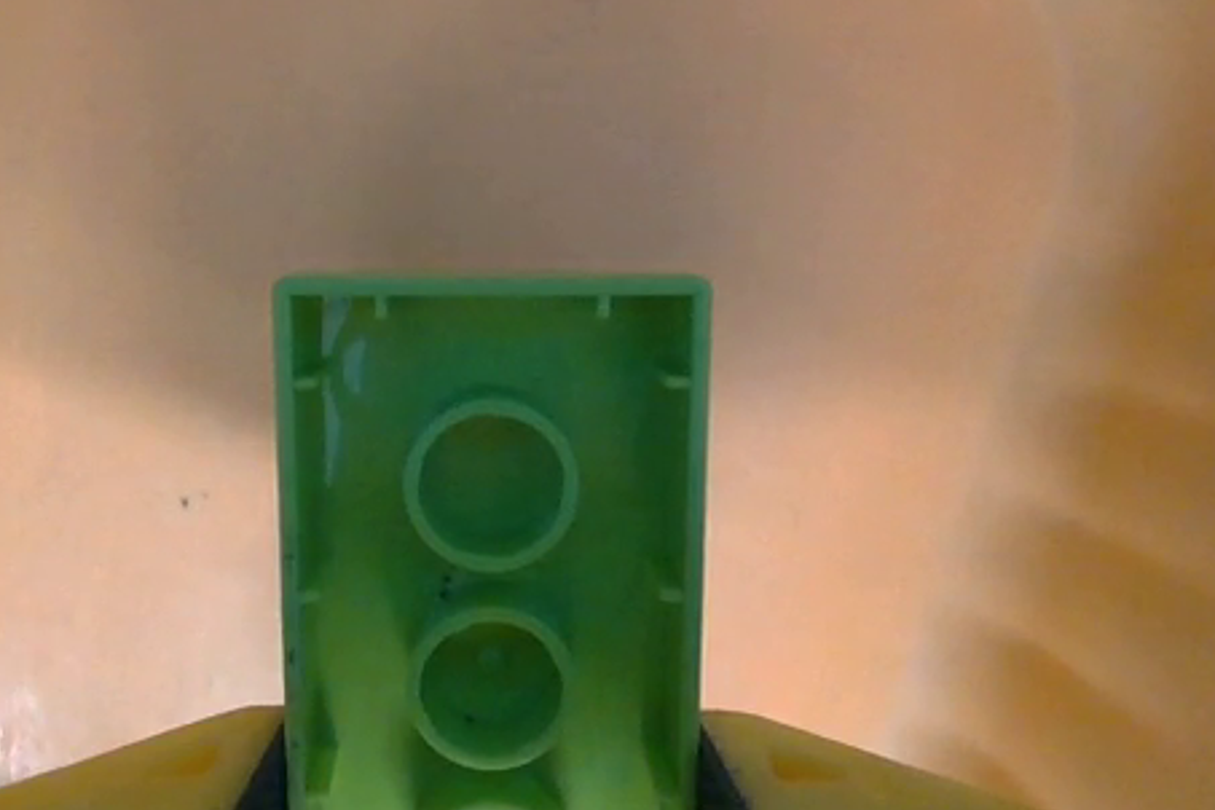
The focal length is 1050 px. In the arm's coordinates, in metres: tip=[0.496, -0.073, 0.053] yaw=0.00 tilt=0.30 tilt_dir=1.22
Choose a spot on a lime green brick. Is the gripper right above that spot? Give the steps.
Lime green brick: at (492, 543)
Spot straight below the gripper: (491, 762)
Gap right in the image ~ 0.000 m
Gap up in the image ~ 0.021 m
Image right, in the arm's axes = (cos(yaw), sin(yaw)) = (cos(0.00), sin(0.00)) = (1.000, 0.000)
Image up, in the arm's axes = (-sin(yaw), cos(yaw)) = (0.000, 1.000)
Move = gap right * image right + gap up * image up = 0.000 * (1.000, 0.000) + 0.021 * (0.000, 1.000) = (0.000, 0.021) m
Target = tip + move = (0.496, -0.073) + (0.000, 0.021) = (0.496, -0.052) m
Length of the move = sqrt(0.000**2 + 0.021**2) = 0.021 m
Lined up (within 0.02 m)? 0.021 >= 0.02, so no
